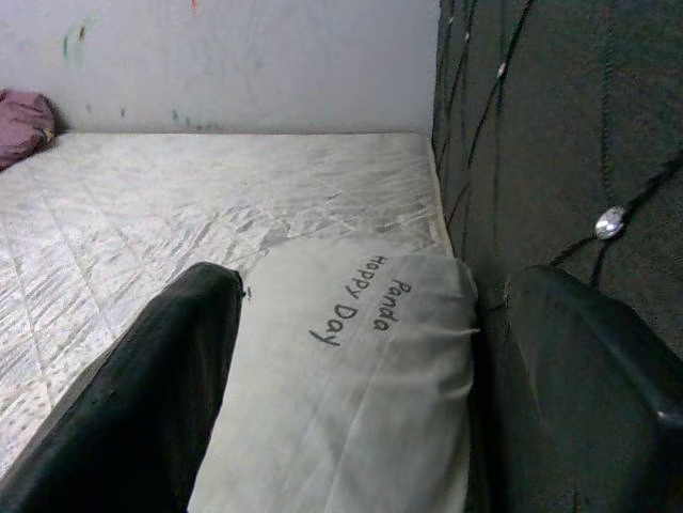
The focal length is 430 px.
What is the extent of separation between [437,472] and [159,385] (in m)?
0.314

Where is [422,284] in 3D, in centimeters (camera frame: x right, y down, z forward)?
(8.7, 3.6, 48.3)

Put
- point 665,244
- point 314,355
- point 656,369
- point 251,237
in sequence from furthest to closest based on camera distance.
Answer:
1. point 251,237
2. point 314,355
3. point 665,244
4. point 656,369

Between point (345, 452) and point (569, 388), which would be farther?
point (345, 452)

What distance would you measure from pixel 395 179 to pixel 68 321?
70.3cm

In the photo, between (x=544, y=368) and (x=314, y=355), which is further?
(x=314, y=355)

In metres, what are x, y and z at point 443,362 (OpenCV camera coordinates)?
(0.094, 0.103, 0.409)

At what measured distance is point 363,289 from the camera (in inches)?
18.19

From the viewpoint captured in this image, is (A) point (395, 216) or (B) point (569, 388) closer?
(B) point (569, 388)

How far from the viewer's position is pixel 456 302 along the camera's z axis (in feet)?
1.596

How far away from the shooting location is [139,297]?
719 millimetres

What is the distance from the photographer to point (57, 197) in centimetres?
103.9

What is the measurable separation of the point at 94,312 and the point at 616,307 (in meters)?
0.763

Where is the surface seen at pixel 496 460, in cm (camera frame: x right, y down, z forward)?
(14.4, 19.5, 41.1)

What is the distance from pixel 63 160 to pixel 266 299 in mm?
1082

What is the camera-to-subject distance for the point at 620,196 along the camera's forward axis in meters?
0.220

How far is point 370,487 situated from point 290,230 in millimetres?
616

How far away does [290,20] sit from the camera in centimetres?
116.9

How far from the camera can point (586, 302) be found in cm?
7.9

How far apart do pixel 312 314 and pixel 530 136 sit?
0.825 ft

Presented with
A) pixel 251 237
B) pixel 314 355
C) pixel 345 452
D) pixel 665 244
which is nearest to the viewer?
pixel 665 244

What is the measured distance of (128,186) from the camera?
1070 mm

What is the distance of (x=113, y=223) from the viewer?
919mm
